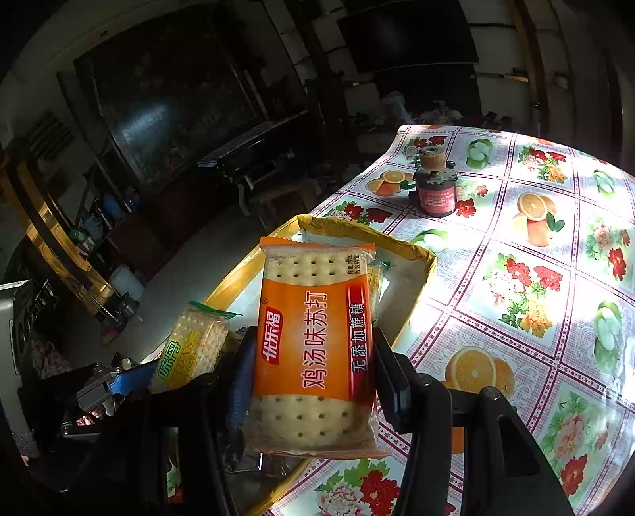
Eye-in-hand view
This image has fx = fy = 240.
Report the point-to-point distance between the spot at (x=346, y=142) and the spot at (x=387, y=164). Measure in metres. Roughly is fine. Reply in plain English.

About 1.3 m, straight-line.

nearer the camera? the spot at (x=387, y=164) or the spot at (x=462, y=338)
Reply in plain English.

The nearer one is the spot at (x=462, y=338).

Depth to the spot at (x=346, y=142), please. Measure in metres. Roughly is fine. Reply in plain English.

It's roughly 1.5 m from the lens.

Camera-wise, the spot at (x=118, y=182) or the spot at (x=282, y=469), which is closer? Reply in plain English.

I'd say the spot at (x=282, y=469).

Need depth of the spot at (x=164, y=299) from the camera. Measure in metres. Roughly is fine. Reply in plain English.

The spot at (x=164, y=299) sits about 1.9 m away.

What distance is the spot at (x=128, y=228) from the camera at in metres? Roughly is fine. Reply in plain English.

Close to 2.1 m.

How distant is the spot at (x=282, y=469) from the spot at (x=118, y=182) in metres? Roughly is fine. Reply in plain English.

Approximately 2.9 m.

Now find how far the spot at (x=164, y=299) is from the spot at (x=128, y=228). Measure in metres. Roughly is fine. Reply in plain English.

Looks like 1.0 m.

